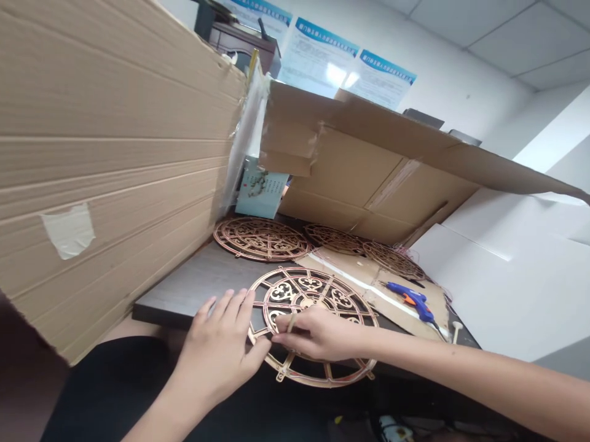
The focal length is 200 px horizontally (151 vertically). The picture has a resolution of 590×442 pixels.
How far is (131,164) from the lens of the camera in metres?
0.207

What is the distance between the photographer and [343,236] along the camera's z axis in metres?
0.801

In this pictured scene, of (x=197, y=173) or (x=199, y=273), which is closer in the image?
(x=197, y=173)

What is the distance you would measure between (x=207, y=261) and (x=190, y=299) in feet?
0.370

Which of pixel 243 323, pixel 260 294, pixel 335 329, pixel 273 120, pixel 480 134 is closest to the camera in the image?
pixel 335 329

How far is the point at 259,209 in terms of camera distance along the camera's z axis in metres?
0.718

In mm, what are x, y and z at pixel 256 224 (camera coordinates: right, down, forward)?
(-121, 15, 634)

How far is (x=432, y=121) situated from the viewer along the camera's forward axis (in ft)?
5.545

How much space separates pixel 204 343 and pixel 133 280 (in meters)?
0.147

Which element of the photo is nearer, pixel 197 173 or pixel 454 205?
pixel 197 173

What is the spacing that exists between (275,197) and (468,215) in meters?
0.706

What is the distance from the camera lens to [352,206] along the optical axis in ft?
2.577

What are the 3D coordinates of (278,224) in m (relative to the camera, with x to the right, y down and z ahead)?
(-0.055, 0.016, 0.699)

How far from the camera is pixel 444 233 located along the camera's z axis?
0.717 metres

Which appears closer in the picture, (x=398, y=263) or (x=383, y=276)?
(x=383, y=276)

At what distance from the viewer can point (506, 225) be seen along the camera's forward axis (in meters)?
0.540

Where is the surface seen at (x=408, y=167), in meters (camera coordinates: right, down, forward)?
(0.398, -0.250, 0.660)

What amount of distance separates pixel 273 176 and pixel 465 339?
0.755m

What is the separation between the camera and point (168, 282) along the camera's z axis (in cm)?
33.8

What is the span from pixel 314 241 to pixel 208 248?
325 mm

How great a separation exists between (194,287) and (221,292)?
4.5 centimetres

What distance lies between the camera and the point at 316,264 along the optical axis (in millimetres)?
515

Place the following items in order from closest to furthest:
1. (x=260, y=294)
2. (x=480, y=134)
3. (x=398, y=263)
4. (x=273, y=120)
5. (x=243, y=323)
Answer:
1. (x=243, y=323)
2. (x=260, y=294)
3. (x=273, y=120)
4. (x=398, y=263)
5. (x=480, y=134)
